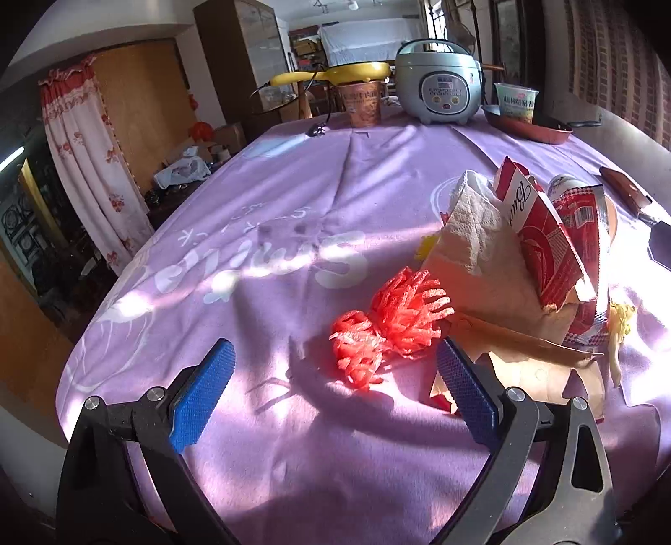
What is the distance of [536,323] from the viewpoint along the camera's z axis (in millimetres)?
121

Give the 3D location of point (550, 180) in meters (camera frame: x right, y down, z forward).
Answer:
(0.314, -0.130, 0.265)

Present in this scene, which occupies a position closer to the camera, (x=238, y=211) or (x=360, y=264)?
(x=360, y=264)

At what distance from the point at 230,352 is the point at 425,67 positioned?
0.601 metres

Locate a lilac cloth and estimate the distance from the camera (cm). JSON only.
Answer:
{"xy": [360, 193], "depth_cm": 29.8}

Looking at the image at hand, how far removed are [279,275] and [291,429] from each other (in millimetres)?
130

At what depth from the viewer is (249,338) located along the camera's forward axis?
0.573ft

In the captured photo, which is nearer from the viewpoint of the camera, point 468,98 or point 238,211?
point 238,211

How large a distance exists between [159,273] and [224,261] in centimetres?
9.4

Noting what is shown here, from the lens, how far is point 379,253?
216 millimetres

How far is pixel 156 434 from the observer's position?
0.151 ft

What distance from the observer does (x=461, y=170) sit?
1.019ft

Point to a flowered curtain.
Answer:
(84, 167)

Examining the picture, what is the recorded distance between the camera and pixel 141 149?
1.340 meters

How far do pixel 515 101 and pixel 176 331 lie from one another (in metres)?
0.700

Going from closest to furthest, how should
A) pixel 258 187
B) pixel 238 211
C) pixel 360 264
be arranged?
pixel 360 264
pixel 238 211
pixel 258 187

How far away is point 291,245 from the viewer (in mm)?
247

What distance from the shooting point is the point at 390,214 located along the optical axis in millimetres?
256

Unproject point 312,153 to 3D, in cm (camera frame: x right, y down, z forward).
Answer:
(-4.4, -21.4, 44.8)
